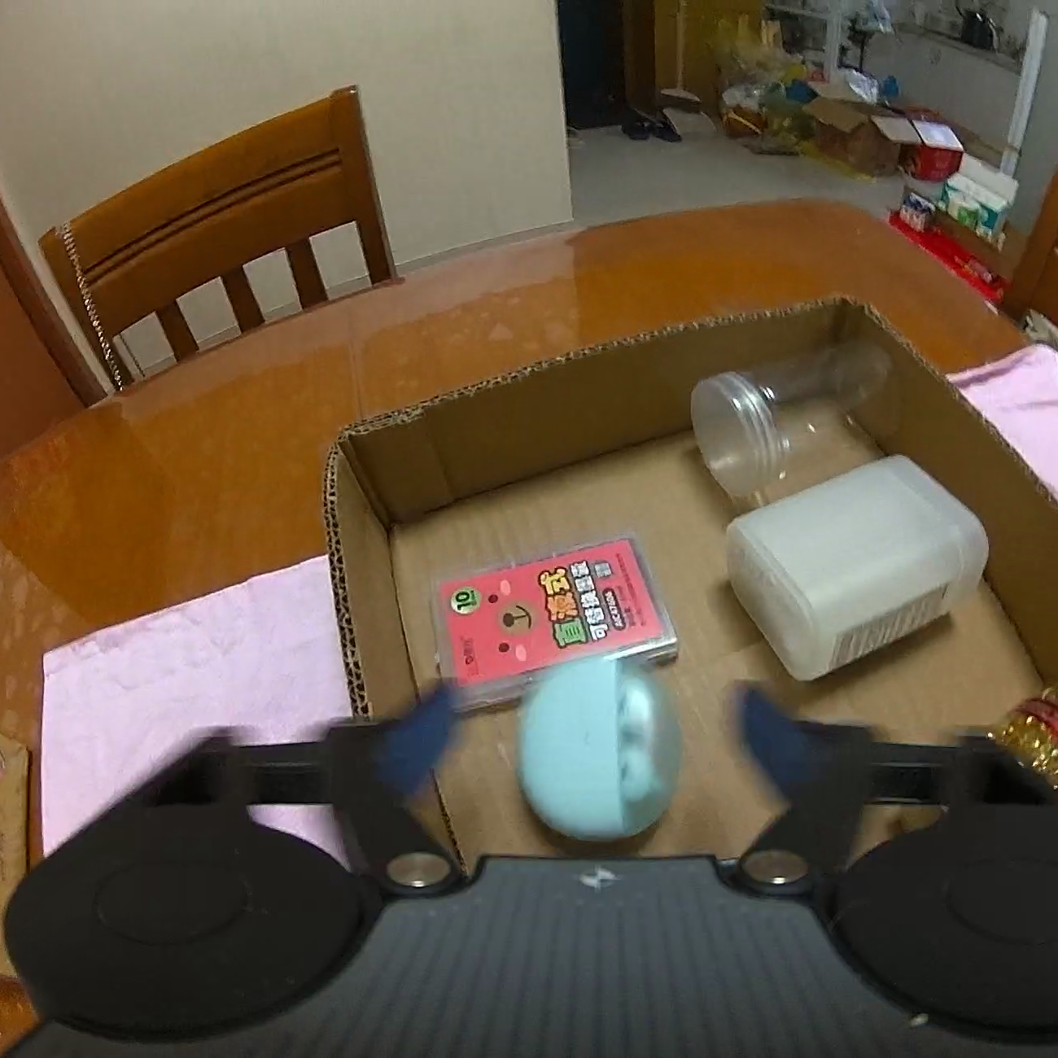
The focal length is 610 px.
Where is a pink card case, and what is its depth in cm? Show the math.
Location: (556, 623)
Edges: (445, 637), (651, 592)
Apparent size = sqrt((651 - 445)**2 + (637 - 592)**2) = 211 px
Actual size ~ 7.9 cm
Distance from the camera = focal length * actual size / apparent size = 610 * 7.9 / 211 = 22.8 cm
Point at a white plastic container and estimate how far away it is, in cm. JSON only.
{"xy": [857, 562], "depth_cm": 18.9}
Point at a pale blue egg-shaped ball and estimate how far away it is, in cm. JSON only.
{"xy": [601, 749], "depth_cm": 13.3}
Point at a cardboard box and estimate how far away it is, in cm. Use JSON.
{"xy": [360, 570], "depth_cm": 20.2}
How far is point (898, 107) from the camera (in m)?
2.906
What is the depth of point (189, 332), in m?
0.548
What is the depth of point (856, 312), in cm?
25.7
